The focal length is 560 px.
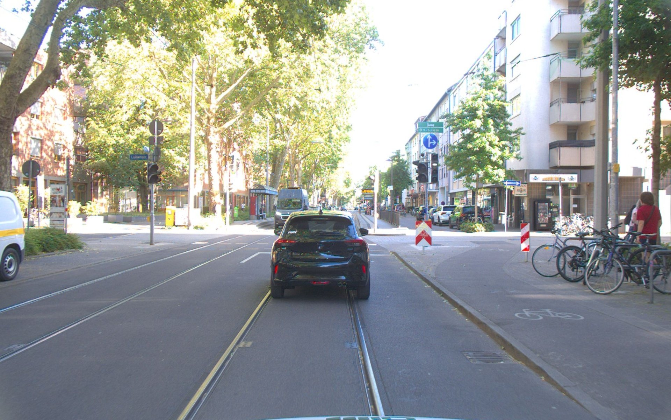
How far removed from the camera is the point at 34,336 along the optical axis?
6.66 meters

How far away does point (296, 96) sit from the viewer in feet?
114

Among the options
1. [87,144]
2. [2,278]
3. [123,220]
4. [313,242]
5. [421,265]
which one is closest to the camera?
[313,242]

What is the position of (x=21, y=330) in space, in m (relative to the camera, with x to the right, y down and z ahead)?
(-3.94, 1.45, 6.95)

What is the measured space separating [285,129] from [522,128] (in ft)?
110

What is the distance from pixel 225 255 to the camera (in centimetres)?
1800

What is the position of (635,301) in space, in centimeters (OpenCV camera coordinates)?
(467, 143, 894)

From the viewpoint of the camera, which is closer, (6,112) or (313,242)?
(313,242)

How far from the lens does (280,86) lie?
132 feet

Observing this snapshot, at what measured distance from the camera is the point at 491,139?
3422 cm

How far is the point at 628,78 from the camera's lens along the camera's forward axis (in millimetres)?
15294

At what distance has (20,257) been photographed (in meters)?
11.9

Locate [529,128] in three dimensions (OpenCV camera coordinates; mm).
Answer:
(12736, -5010, 38173)

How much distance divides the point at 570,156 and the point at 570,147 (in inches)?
23.8

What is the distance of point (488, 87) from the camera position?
116 feet

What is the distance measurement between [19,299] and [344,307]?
5441 millimetres

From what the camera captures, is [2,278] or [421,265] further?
[421,265]

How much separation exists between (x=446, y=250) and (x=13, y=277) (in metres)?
13.0

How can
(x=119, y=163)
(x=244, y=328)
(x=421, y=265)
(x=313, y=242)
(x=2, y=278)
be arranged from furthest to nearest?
(x=119, y=163)
(x=421, y=265)
(x=2, y=278)
(x=313, y=242)
(x=244, y=328)

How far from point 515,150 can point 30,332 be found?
108ft

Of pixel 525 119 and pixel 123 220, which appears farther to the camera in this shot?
pixel 123 220

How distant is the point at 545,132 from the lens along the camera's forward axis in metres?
37.8

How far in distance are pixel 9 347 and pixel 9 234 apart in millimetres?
6160
